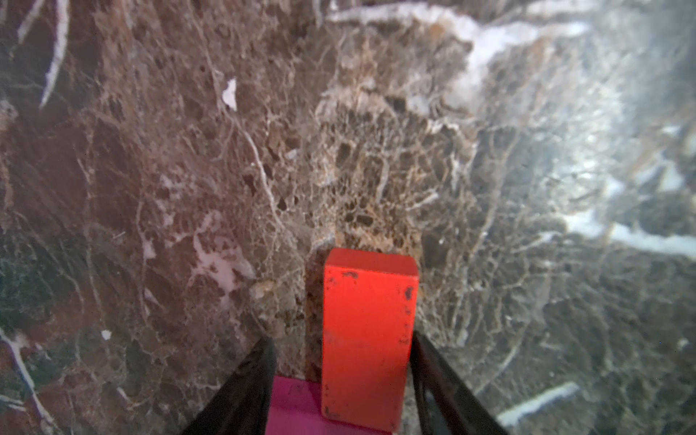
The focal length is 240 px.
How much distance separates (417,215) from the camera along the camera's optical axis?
8.4 centimetres

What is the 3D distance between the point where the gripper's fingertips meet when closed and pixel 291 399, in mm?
32

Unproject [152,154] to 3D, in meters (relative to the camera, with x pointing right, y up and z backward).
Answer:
(-0.075, 0.021, -0.096)

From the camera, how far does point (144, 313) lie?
0.12m

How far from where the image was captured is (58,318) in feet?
0.43

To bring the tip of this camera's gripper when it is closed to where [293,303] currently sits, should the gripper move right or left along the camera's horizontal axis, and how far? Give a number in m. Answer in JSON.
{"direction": "left", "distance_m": 0.020}

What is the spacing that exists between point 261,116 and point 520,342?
12.0cm

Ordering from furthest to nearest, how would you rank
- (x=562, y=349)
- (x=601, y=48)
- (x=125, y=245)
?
(x=125, y=245), (x=562, y=349), (x=601, y=48)

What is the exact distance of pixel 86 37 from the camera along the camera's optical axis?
0.09 metres

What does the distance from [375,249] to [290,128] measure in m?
0.05

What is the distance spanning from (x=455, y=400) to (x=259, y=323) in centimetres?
7.9

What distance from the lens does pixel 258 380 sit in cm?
7.2

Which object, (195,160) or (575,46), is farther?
(195,160)

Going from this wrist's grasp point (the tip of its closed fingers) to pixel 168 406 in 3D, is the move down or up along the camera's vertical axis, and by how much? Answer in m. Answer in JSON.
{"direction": "down", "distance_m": 0.049}

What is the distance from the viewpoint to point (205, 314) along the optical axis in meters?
0.11

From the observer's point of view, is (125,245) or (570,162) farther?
(125,245)

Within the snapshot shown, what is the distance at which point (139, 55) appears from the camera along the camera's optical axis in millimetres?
88

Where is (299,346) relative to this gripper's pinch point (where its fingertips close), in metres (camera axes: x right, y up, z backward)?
(-0.019, -0.005, -0.011)

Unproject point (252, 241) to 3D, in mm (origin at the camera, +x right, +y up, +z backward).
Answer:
(-36, -11, -98)

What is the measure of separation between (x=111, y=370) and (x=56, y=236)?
7.4 cm

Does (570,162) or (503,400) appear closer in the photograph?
(570,162)

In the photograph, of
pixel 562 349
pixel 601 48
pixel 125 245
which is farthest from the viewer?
pixel 125 245

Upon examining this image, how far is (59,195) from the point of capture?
110 mm

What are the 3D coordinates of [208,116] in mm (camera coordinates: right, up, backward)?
(-48, 32, -88)

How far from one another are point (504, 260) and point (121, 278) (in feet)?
0.54

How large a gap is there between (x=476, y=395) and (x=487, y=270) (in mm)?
51

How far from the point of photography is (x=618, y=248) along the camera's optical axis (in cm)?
7.5
